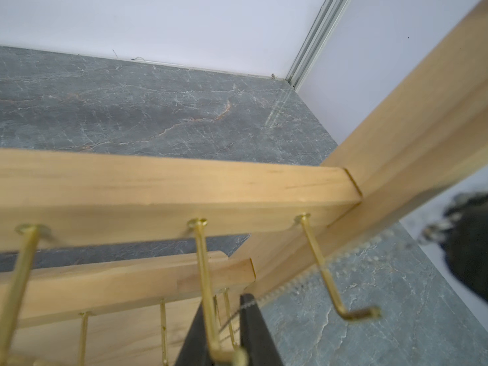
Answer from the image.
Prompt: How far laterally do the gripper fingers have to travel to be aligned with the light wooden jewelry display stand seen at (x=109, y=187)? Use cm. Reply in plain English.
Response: The lateral shift required before the jaws line up with the light wooden jewelry display stand seen at (x=109, y=187) is 3.1 centimeters left.

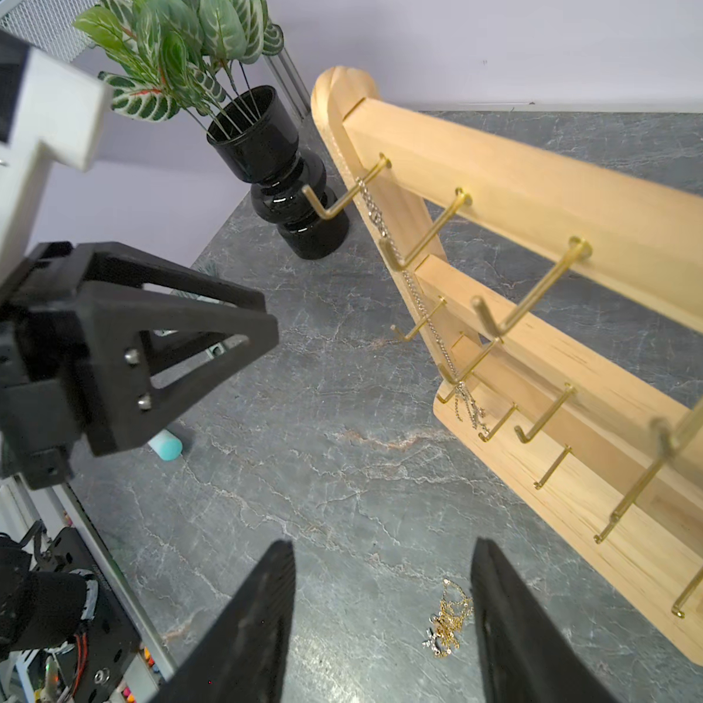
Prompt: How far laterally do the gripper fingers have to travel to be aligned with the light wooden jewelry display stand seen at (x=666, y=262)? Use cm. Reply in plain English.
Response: The lateral shift required before the jaws line up with the light wooden jewelry display stand seen at (x=666, y=262) is 6.1 centimeters right.

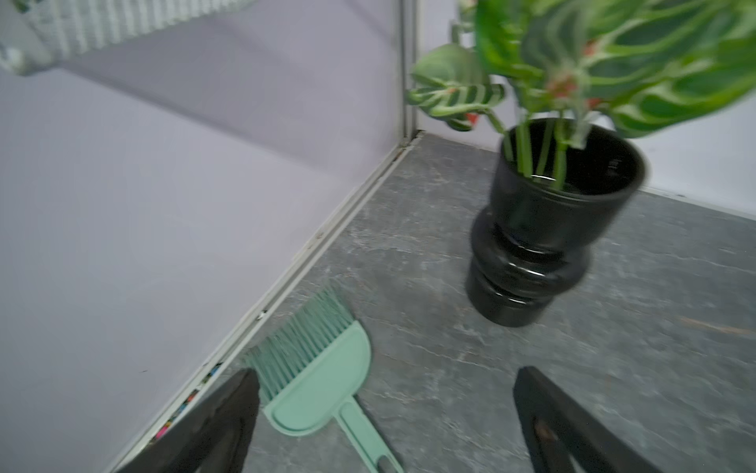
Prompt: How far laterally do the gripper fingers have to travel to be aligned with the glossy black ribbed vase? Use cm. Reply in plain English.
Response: The lateral shift required before the jaws line up with the glossy black ribbed vase is 12.6 centimeters right.

